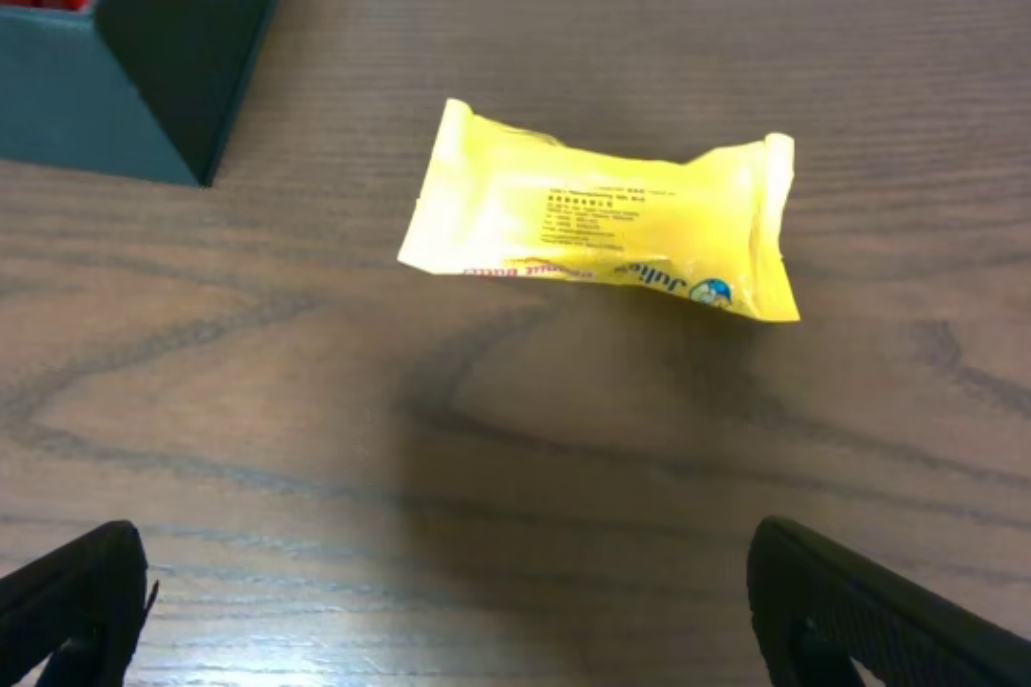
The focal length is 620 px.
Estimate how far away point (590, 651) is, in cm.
17.9
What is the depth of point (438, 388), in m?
0.206
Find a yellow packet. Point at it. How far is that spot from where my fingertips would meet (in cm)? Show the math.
Where the fingertips would meet: at (436, 568), depth ≈ 9.5 cm
Yellow packet: at (539, 208), depth ≈ 20.2 cm
Ahead = object depth − fingertip depth = 20.2 − 9.5 = 10.7 cm
Right of the fingertips ≈ 3.3 cm
Down from the fingertips ≈ -7.8 cm
Distance = √(ahead² + right² + down²) = √(10.7² + 3.3² + (-7.8)²) = 13.6 cm
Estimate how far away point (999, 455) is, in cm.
19.4
